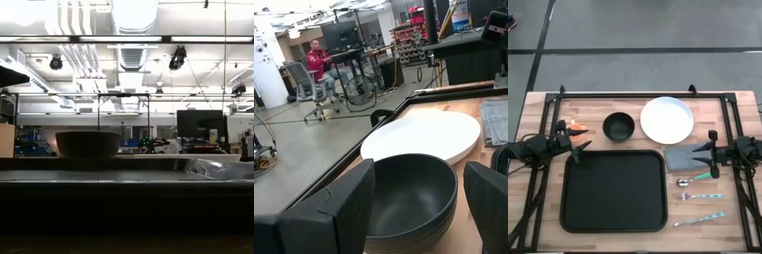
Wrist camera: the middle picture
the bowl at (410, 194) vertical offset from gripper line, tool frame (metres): 0.14 down
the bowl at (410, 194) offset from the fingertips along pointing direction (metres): 0.17
